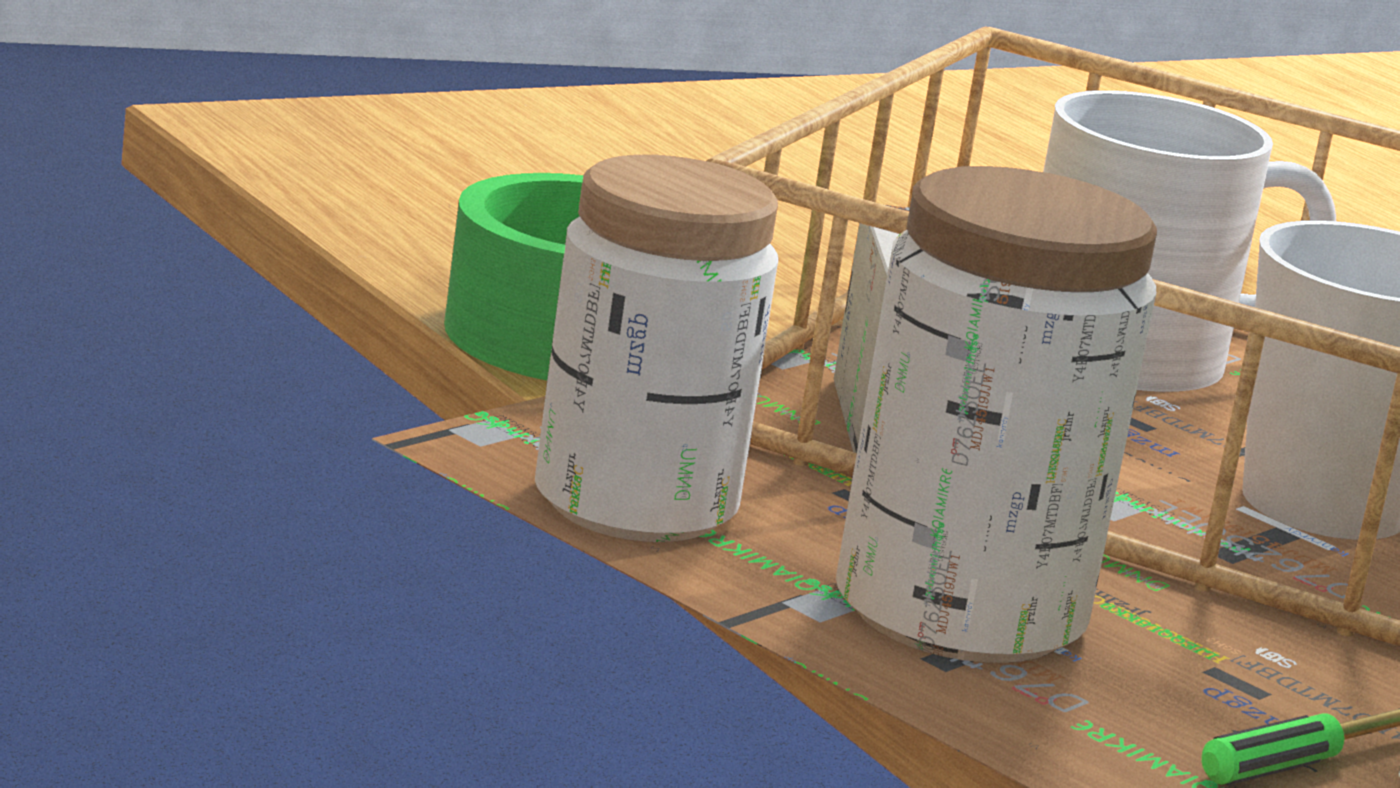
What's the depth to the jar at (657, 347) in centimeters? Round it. 99cm
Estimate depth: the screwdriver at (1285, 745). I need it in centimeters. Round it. 92cm
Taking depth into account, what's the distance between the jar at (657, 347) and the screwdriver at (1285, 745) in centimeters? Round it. 22cm
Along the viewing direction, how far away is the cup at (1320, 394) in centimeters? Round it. 108cm
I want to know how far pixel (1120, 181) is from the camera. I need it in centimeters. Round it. 119cm
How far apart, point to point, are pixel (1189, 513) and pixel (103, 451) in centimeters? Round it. 223cm
